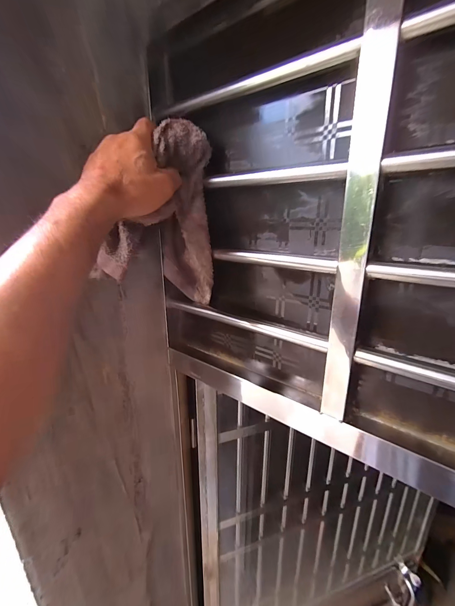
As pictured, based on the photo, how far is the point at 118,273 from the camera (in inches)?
12.44

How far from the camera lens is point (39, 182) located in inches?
11.57

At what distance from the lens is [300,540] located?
745 mm

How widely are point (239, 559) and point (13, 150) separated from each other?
3.090 ft

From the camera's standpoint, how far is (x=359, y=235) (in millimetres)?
233

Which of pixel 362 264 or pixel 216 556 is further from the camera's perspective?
pixel 216 556

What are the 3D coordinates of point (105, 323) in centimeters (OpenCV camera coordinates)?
(-17.1, 2.8, 37.6)

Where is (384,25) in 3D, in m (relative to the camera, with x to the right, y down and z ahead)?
(0.112, -0.199, 0.192)

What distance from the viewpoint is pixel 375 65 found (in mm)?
201

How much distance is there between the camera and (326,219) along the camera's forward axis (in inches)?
10.73

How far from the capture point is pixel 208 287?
367 mm

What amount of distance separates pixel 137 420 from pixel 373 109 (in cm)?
50.4

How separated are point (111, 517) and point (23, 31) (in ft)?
2.166

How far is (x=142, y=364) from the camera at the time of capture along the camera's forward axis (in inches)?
16.62

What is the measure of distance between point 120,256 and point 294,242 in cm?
20.1

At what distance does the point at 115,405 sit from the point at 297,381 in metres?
0.281

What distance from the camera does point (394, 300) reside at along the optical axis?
25.4 centimetres

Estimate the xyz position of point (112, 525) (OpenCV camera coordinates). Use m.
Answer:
(-0.199, 0.386, 0.466)

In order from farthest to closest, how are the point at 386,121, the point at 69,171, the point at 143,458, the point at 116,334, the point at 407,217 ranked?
the point at 143,458
the point at 116,334
the point at 69,171
the point at 407,217
the point at 386,121

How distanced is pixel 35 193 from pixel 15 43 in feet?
0.434

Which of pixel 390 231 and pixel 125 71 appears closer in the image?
pixel 390 231

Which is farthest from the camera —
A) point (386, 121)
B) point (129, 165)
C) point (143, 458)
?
point (143, 458)

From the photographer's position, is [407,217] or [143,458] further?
[143,458]
